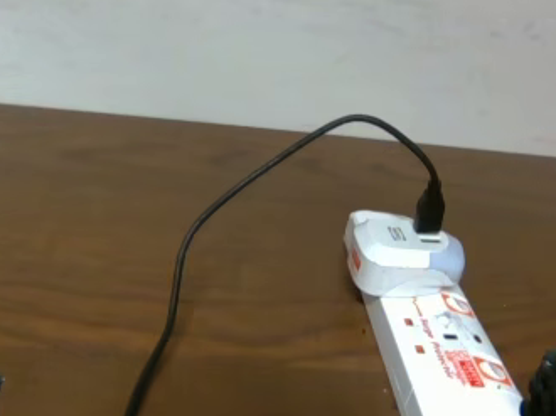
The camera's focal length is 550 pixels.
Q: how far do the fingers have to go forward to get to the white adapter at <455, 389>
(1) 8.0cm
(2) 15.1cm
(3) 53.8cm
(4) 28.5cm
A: 2
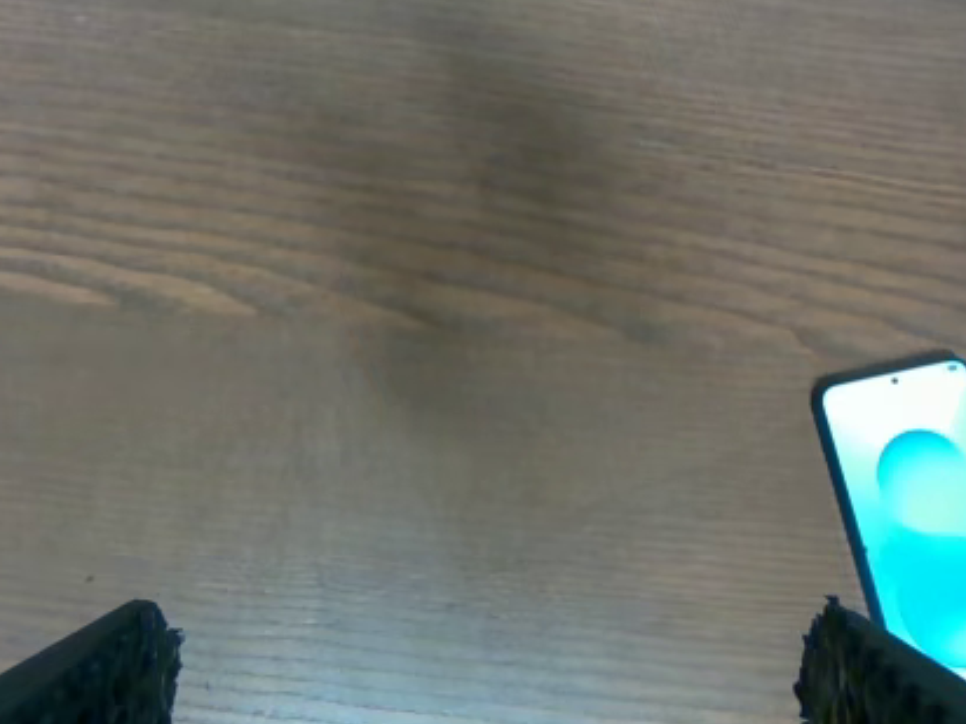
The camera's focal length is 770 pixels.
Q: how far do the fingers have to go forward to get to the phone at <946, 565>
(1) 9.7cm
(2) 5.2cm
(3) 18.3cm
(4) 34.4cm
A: 3
